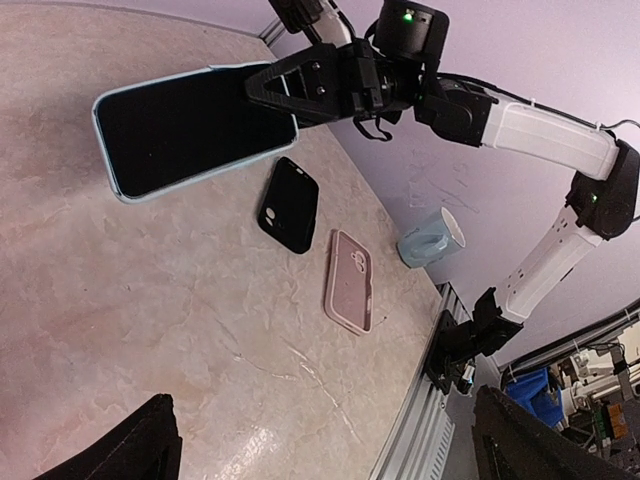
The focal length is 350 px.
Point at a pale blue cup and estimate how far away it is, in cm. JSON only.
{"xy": [436, 239], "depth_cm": 58.7}
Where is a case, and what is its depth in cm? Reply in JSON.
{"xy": [350, 289], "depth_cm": 47.2}
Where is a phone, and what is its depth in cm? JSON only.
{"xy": [170, 132], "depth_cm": 20.7}
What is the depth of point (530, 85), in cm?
56.4
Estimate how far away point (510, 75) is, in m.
0.578
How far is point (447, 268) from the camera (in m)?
0.772
